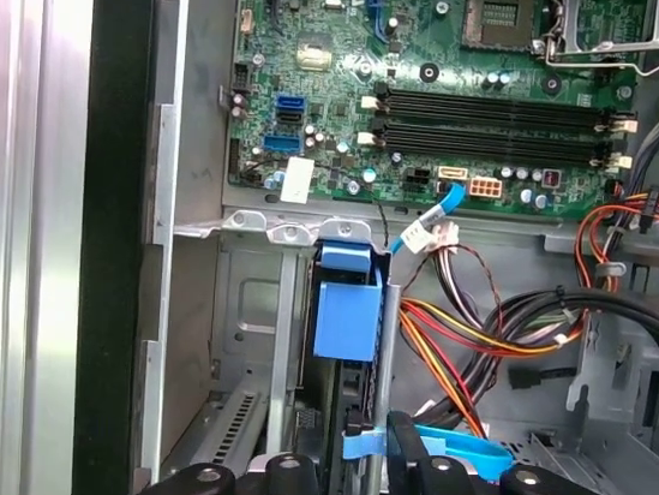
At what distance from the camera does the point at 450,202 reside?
0.247 m

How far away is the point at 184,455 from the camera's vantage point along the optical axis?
9.00 inches

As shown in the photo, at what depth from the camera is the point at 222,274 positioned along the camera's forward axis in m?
0.317

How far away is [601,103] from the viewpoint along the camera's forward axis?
0.287m

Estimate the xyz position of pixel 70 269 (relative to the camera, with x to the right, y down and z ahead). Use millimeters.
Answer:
(-180, 15, 326)

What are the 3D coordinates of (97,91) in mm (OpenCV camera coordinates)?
(-70, -47, 142)

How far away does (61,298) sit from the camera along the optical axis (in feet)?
1.075

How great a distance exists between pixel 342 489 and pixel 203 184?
16.9 centimetres

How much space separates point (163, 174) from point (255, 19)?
0.593 ft

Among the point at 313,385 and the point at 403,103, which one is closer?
the point at 313,385

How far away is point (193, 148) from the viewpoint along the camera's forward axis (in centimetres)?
23.8

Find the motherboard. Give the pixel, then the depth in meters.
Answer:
[480,89], 0.289 meters

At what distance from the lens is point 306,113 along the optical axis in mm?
293

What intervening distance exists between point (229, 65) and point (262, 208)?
0.089m

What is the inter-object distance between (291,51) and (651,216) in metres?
0.223

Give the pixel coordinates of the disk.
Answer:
[347,317]

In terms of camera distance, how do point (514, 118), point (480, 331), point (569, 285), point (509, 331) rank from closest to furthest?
point (480, 331) → point (509, 331) → point (514, 118) → point (569, 285)

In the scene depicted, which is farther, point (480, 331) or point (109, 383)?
point (480, 331)

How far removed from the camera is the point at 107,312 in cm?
14.8
